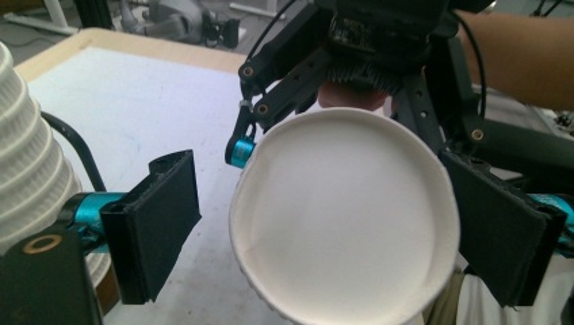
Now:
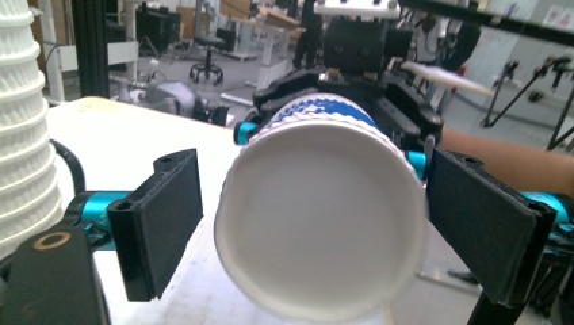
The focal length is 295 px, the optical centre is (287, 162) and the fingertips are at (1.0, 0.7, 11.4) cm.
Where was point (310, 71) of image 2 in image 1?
[319, 4]
